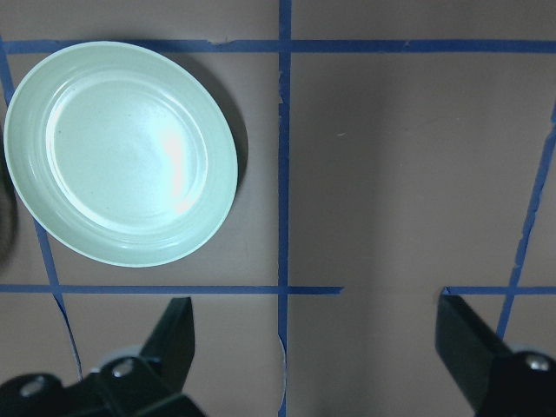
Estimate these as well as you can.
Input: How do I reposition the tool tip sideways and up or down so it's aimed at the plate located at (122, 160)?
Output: 161 mm left / 37 mm up
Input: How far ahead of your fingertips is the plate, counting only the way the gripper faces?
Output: 213 mm
